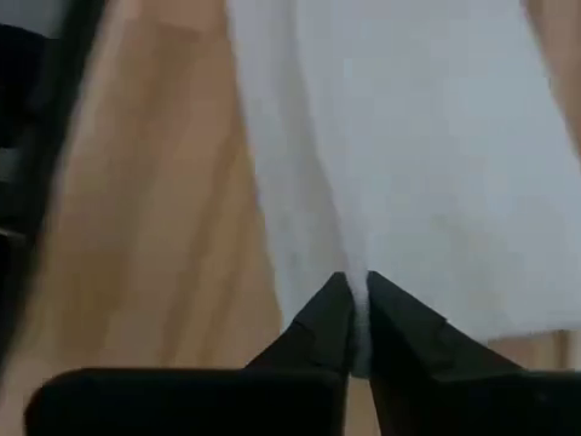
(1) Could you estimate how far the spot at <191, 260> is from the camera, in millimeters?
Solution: 144 mm.
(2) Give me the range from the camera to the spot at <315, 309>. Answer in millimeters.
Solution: 79 mm.
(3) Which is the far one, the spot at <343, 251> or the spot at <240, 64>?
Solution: The spot at <240, 64>.
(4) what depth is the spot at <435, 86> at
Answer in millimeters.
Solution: 151 mm.
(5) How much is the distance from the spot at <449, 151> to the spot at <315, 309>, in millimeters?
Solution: 96 mm.
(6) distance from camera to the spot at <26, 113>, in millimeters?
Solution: 155 mm.
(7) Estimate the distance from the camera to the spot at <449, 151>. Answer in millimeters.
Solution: 145 mm.
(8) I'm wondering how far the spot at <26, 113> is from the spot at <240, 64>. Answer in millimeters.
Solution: 83 mm.
